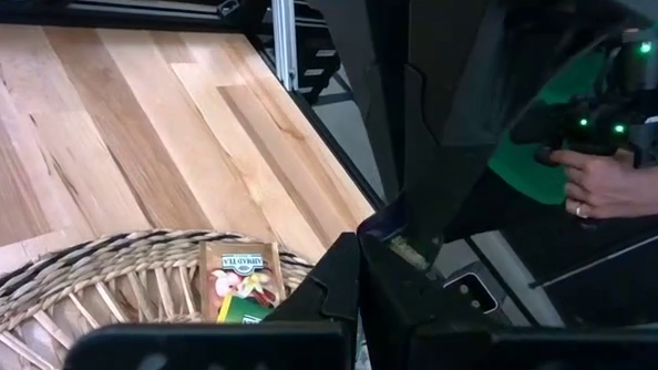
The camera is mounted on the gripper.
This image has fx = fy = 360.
From the viewpoint of this photo, pixel (93, 94) is 30.6 cm away.
The distance between the lens and pixel (176, 23) is 40.5 cm.
Pixel (98, 4) appears at a camera distance of 34.9 cm.
Straight-line distance, pixel (176, 23) to pixel (16, 143): 22.3 cm.
